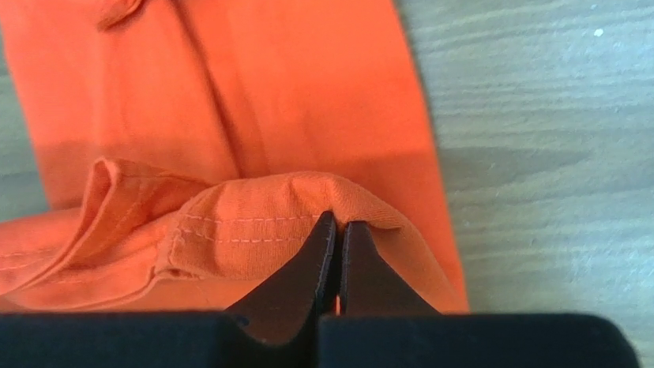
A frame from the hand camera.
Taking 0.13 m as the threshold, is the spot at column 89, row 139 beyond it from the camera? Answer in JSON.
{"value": true}

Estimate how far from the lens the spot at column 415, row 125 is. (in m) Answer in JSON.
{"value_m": 0.232}

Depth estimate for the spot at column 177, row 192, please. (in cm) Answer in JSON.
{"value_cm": 21.2}

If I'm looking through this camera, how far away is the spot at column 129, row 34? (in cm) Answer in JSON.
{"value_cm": 25.8}

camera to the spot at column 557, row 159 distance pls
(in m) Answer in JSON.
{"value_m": 0.225}

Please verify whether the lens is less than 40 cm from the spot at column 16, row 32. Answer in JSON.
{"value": true}

